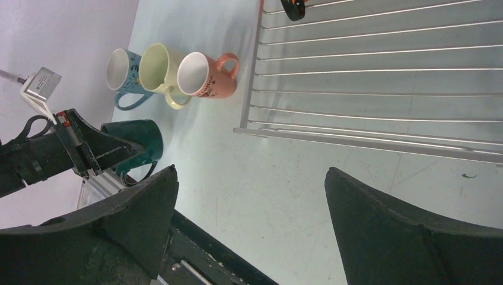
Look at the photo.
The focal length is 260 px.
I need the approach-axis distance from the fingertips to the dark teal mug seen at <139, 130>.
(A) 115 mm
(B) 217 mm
B
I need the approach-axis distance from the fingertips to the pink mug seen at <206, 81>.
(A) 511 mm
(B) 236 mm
B
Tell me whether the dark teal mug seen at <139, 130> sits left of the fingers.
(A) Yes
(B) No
A
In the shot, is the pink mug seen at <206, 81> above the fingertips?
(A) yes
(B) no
A
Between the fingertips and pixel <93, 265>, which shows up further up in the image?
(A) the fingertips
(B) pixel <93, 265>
A
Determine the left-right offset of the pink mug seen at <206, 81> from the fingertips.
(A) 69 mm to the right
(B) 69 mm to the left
B
